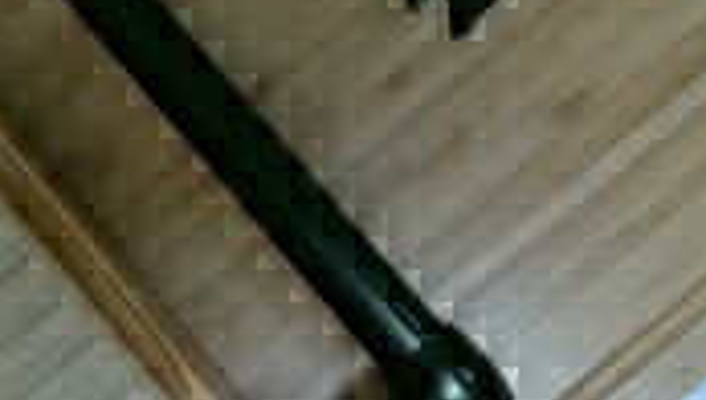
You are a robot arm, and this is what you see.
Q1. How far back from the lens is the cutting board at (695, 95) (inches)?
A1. 17.4 inches

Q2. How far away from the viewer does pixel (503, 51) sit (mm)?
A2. 442 millimetres

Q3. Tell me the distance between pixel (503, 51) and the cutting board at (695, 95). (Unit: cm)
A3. 6.5 centimetres

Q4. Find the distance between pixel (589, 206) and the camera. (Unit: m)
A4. 0.437 metres

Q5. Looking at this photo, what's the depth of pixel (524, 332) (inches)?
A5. 17.0 inches

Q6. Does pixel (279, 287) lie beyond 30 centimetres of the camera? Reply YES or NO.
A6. YES

